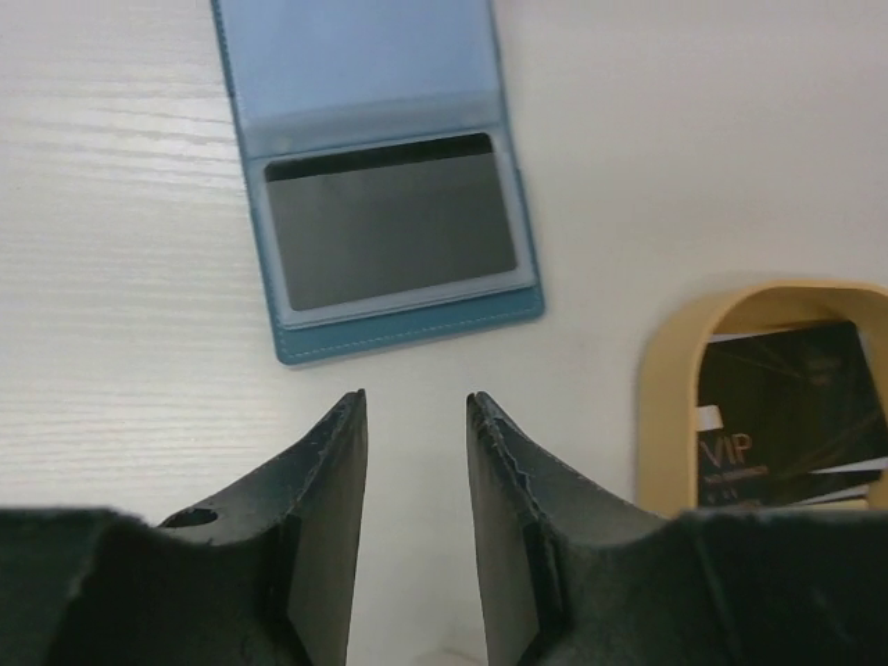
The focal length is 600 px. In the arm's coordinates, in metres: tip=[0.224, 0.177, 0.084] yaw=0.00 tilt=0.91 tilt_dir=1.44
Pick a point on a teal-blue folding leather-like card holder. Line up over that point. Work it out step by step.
Teal-blue folding leather-like card holder: pixel (361, 77)
Spot straight below the gripper: (383, 382)
Offset right in the picture: about -0.009 m
Offset up in the picture: about 0.111 m
Picture right, in the arm's axes = (cos(yaw), sin(yaw)) = (cos(0.00), sin(0.00)) = (1.000, 0.000)
Picture up, in the arm's axes = (-sin(yaw), cos(yaw)) = (0.000, 1.000)
Move = offset right * picture right + offset up * picture up = -0.009 * (1.000, 0.000) + 0.111 * (0.000, 1.000) = (-0.009, 0.111) m
Goal = tip + move = (0.224, 0.177) + (-0.009, 0.111) = (0.215, 0.288) m
Distance to move = sqrt((-0.009)^2 + 0.111^2) = 0.111 m
Lined up to begin with (within 0.02 m)? 0.111 >= 0.02, so no
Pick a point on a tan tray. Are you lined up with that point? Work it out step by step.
Tan tray: pixel (786, 304)
Spot straight below the gripper: (383, 382)
Offset right in the picture: about 0.151 m
Offset up in the picture: about 0.030 m
Picture right, in the arm's axes = (cos(yaw), sin(yaw)) = (cos(0.00), sin(0.00)) = (1.000, 0.000)
Picture up, in the arm's axes = (-sin(yaw), cos(yaw)) = (0.000, 1.000)
Move = offset right * picture right + offset up * picture up = 0.151 * (1.000, 0.000) + 0.030 * (0.000, 1.000) = (0.151, 0.030) m
Goal = tip + move = (0.224, 0.177) + (0.151, 0.030) = (0.375, 0.207) m
Distance to move = sqrt(0.151^2 + 0.030^2) = 0.154 m
Lined up (within 0.02 m)? 0.154 >= 0.02, so no
